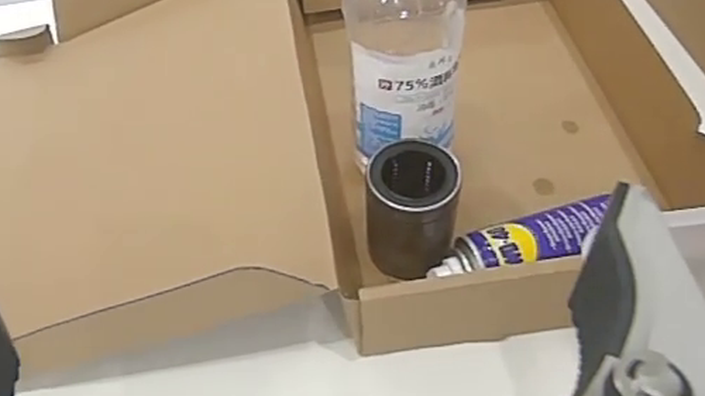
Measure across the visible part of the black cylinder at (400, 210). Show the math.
Real size ≈ 4.8 cm
Opposite edges: (365, 211), (456, 209)
Apparent size = √((456 − 365)² + (211 − 209)²) = 91 px
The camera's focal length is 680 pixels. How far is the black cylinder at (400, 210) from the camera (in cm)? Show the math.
Depth = focal length × real size / apparent size = 680 × 4.8 / 91 = 35.9 cm
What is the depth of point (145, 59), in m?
0.503
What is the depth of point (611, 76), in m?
0.463
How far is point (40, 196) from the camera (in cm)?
44.8
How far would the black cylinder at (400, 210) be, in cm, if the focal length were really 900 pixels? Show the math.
Depth = focal length × real size / apparent size = 900 × 4.8 / 91 = 47.5 cm
